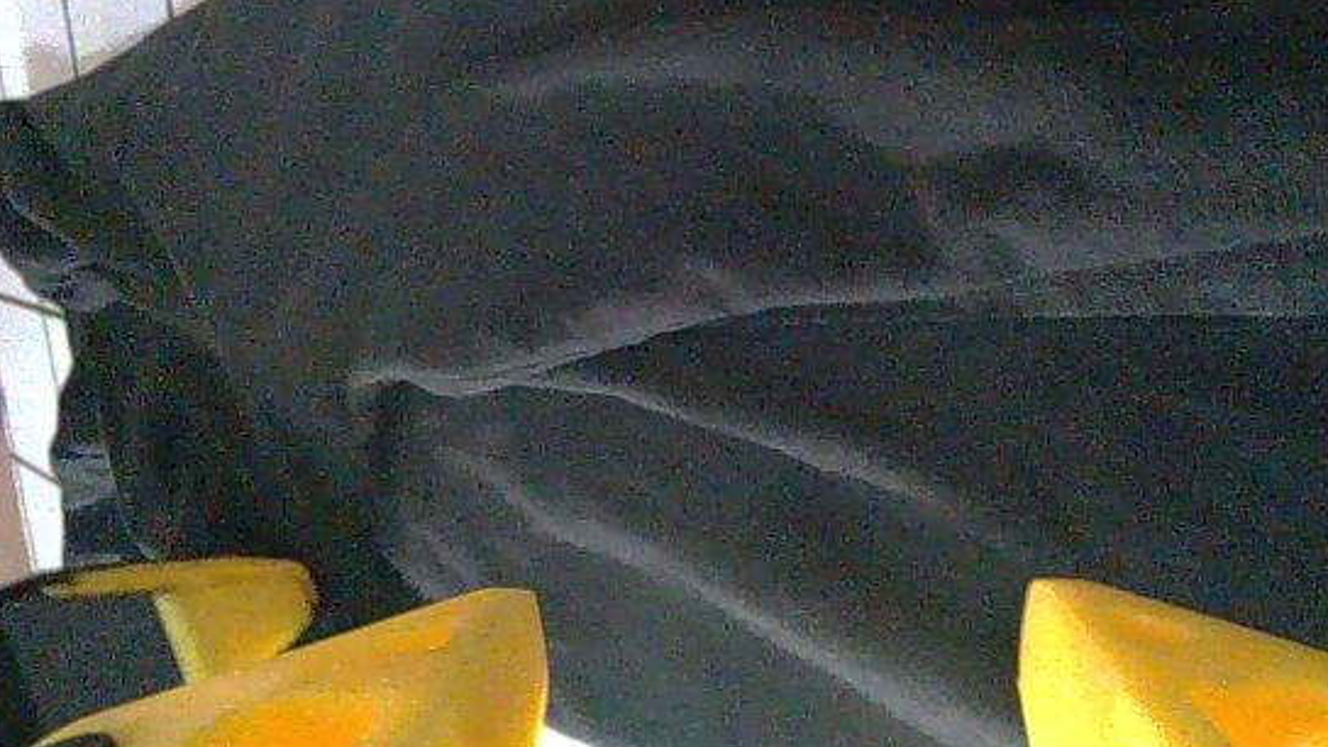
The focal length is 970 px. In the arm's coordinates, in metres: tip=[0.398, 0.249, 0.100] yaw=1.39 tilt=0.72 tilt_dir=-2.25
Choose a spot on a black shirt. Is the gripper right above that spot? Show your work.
Black shirt: at (958, 172)
Spot straight below the gripper: (1085, 429)
Gap right in the image ≈ -0.017 m
Gap up in the image ≈ 0.042 m
Image right, in the arm's axes = (cos(yaw), sin(yaw)) = (cos(1.39), sin(1.39)) = (0.180, 0.984)
Image up, in the arm's axes = (-sin(yaw), cos(yaw)) = (-0.984, 0.180)
Move = gap right * image right + gap up * image up = -0.017 * (0.180, 0.984) + 0.042 * (-0.984, 0.180) = (-0.044, -0.009) m
Goal = tip + move = (0.398, 0.249) + (-0.044, -0.009) = (0.354, 0.240) m
Length of the move = sqrt((-0.044)^2 + (-0.009)^2) = 0.045 m
Lined up (within 0.02 m)? 0.045 >= 0.02, so no
